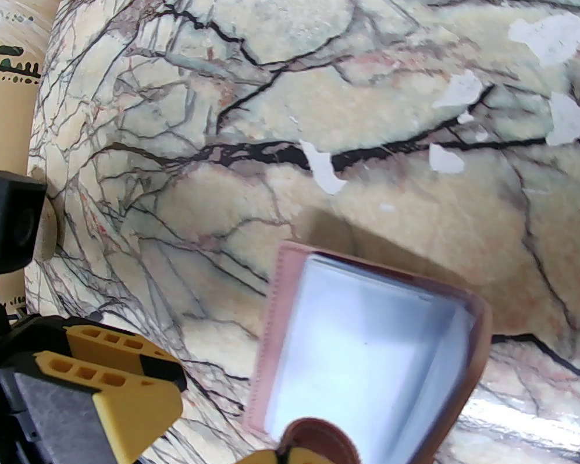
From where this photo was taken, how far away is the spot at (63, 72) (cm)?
38.0 cm.
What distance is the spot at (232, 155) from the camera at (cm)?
21.1 cm.
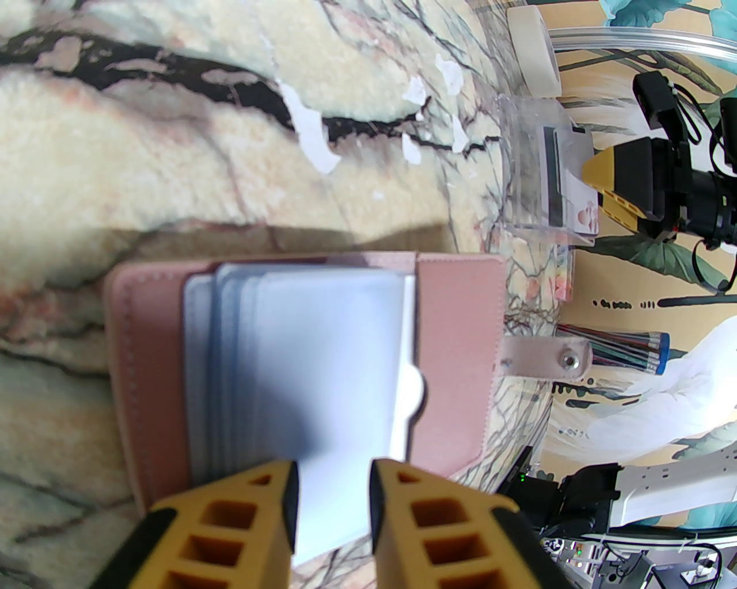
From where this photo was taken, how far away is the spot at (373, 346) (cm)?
10.6 cm.
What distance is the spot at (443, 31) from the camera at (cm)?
17.1 cm.
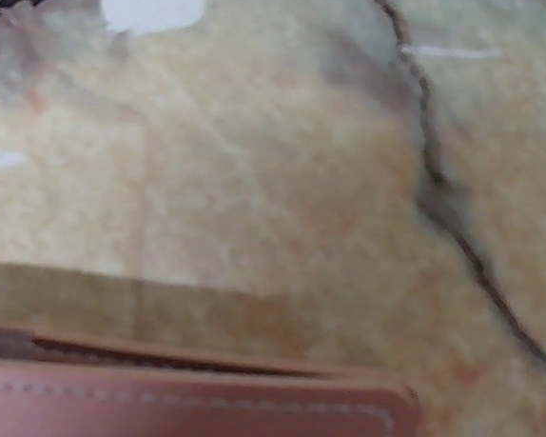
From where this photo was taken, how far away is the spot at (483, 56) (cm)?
7.4 cm.
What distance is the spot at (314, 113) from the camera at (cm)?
7.9 cm.
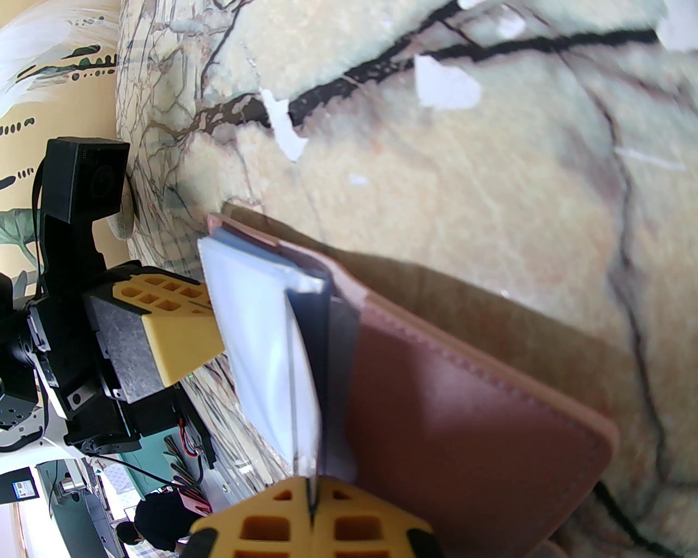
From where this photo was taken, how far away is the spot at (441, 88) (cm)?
5.7 cm.
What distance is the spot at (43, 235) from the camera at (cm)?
15.4 cm.
